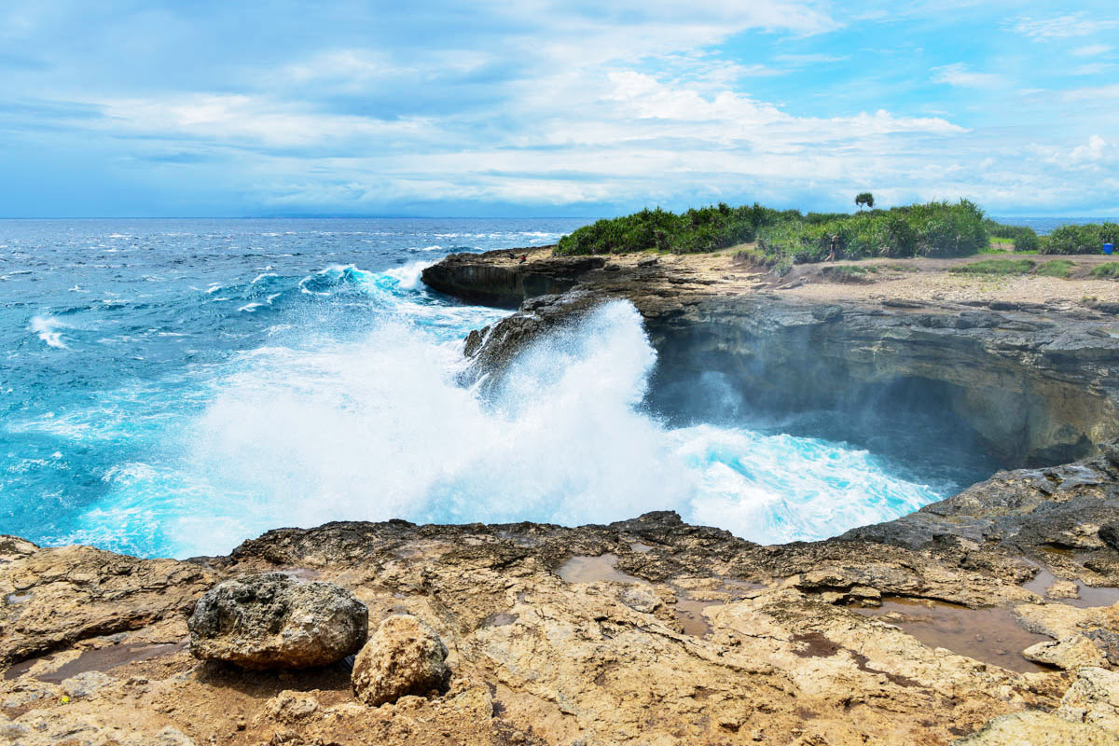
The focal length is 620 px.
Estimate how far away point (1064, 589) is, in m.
5.164
